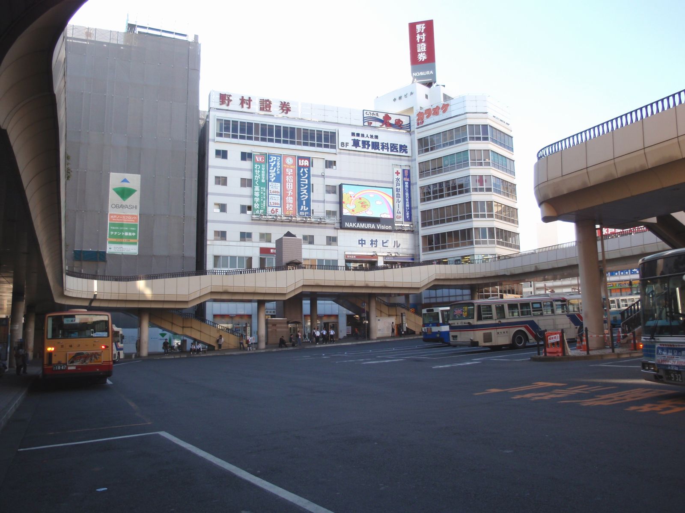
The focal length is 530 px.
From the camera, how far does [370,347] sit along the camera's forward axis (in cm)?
4084

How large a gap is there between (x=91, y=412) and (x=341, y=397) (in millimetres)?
5937

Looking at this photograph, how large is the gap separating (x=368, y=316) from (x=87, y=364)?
37.4 meters

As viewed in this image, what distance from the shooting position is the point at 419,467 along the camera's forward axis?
636 centimetres

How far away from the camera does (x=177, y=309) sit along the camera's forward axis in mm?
44094

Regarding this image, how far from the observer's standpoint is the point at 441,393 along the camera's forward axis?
13.4 m

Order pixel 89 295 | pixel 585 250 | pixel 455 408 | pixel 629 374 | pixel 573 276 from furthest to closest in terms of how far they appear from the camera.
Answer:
pixel 573 276
pixel 89 295
pixel 585 250
pixel 629 374
pixel 455 408

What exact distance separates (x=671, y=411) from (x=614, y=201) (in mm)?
12468

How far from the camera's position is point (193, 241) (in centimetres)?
5853

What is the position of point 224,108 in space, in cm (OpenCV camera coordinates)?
(-1405, -1755, 6250)

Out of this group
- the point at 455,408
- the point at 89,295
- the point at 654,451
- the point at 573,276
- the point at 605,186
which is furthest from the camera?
the point at 573,276

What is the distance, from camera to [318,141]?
66375mm

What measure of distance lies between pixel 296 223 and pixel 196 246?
1213 centimetres

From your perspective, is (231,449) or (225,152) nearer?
(231,449)

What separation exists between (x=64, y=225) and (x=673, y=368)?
16106 millimetres

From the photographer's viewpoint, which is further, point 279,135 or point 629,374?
point 279,135

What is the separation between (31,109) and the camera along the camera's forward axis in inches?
289

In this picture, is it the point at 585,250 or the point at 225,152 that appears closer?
the point at 585,250

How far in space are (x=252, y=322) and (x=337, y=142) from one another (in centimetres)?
2518

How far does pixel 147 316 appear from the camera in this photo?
43344mm

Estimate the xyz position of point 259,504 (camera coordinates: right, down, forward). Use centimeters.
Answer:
(-82, 247, 523)

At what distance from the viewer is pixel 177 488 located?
5922mm

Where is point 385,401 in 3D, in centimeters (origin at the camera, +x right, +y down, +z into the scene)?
(101, 339, 1232)
